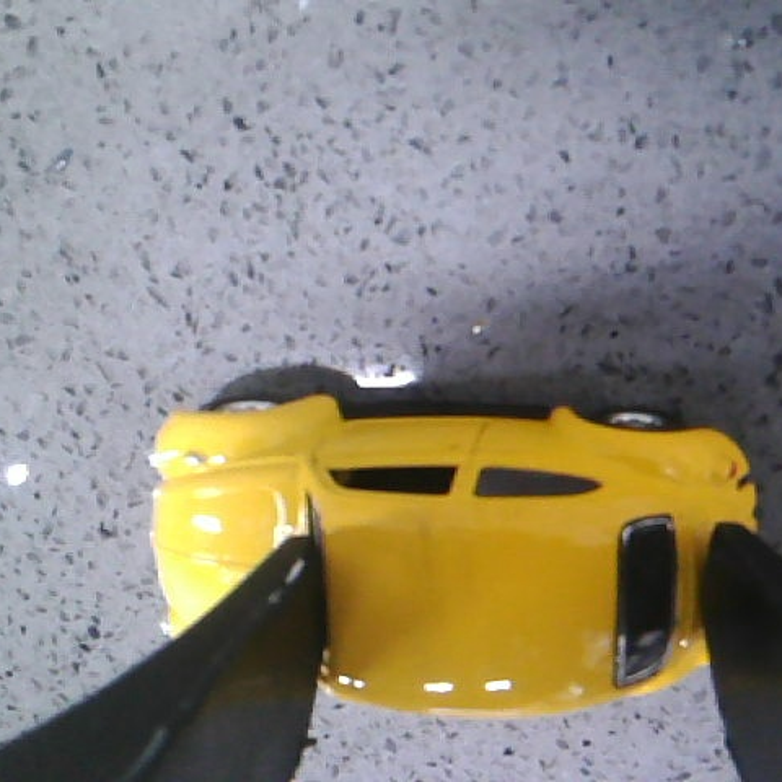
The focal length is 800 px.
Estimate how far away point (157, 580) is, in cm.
16.3
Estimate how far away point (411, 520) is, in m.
0.111
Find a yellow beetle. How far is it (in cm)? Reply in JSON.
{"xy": [514, 553], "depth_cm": 11.0}
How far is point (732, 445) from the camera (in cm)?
12.7
